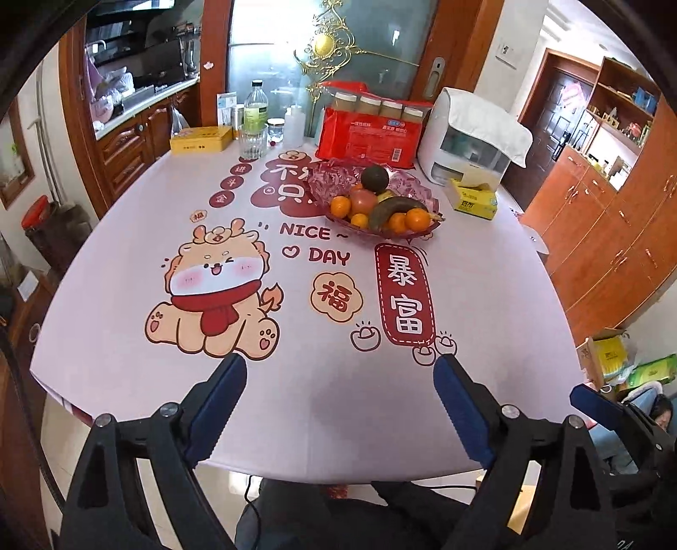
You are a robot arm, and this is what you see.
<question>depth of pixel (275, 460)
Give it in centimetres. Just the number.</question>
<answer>24.8</answer>
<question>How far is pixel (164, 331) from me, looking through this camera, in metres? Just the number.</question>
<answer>0.311</answer>
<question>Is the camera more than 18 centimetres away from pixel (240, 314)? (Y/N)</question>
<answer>Y</answer>
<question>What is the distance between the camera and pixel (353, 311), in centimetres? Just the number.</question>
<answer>38.9</answer>
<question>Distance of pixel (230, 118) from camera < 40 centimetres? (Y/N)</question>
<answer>N</answer>
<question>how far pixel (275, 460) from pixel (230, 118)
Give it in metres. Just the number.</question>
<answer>0.864</answer>
